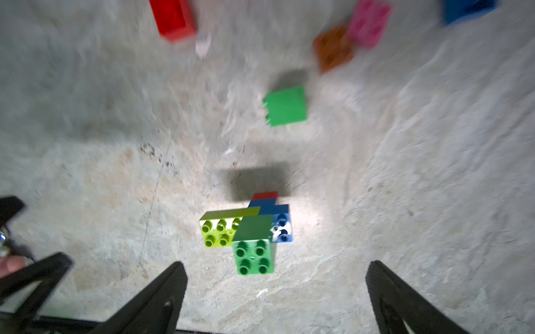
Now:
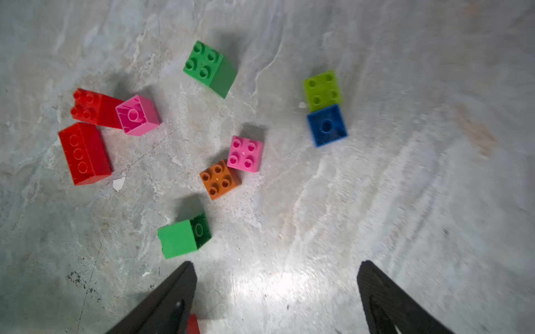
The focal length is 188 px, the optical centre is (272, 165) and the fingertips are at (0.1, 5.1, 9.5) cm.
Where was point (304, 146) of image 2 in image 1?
[428, 24]
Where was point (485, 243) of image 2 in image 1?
out of view
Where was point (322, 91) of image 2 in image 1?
out of view
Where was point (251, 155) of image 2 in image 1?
[378, 24]
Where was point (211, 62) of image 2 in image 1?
out of view
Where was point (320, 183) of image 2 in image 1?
[433, 70]
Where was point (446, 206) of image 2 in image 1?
out of view
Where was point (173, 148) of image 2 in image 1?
[273, 11]
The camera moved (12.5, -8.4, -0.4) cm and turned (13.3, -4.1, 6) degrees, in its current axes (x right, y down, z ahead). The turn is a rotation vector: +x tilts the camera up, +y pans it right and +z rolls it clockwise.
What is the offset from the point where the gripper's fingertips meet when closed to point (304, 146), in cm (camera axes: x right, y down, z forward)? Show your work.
In image 1: (428, 24)
Lens distortion: small
Without the rotation = (428, 24) rotated by (-13.3, 4.1, -6) degrees = (415, 63)
Shift in x = 415 − 304 = 111 px
Pixels from centre = 415 − 272 = 143 px
Depth = (focal length × move right − pixels from centre × move ahead) ÷ shift = (188 × 12.5 − 143 × (-0.4)) ÷ 111 = (2350 − (-57.2)) ÷ 111 = 2407.2 ÷ 111 = 21.7 cm
Right of the camera ≈ 3.7 cm
Down from the camera ≈ -2.0 cm
Offset = (right, down, depth) − fingertips = (3.7, -2.0, 21.7) − (0.1, 5.1, 9.5) = (3.6, -7.1, 12.2) cm
Would the fingertips close on that exact spot? no
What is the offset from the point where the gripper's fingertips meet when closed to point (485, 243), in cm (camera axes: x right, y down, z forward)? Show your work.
In image 1: out of view, so can't triangulate
Depth by eye ≈ 19.0 cm
Right of the camera ≈ 21.6 cm
Down from the camera ≈ 7.4 cm
Offset = (right, down, depth) − fingertips = (21.6, 7.4, 19.0) − (0.1, 5.1, 9.5) = (21.5, 2.3, 9.5) cm
Would the fingertips close on that exact spot? no
